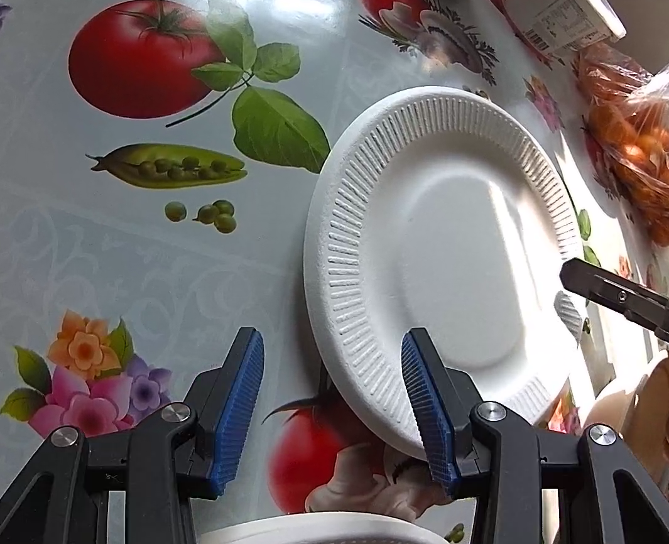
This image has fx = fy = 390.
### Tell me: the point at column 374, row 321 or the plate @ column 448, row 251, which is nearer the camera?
point at column 374, row 321

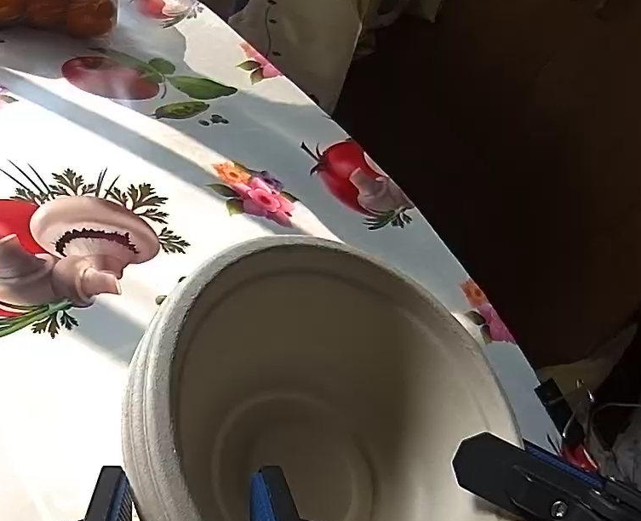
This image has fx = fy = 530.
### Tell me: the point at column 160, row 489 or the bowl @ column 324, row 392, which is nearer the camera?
point at column 160, row 489

